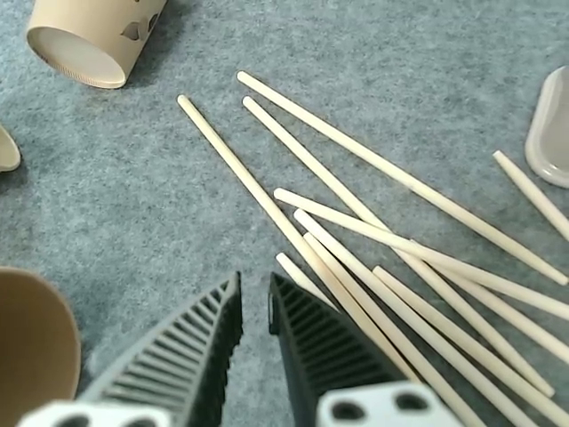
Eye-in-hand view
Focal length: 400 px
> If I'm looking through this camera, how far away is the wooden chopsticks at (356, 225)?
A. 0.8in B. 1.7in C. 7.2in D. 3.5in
C. 7.2in
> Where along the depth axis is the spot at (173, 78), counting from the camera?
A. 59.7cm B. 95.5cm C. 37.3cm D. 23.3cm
D. 23.3cm
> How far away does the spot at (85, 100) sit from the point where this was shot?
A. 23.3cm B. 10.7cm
A. 23.3cm
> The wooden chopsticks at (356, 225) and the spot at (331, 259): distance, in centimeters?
1.9cm.
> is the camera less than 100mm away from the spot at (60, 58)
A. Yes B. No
B. No
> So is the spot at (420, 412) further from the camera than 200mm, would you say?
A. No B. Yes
A. No
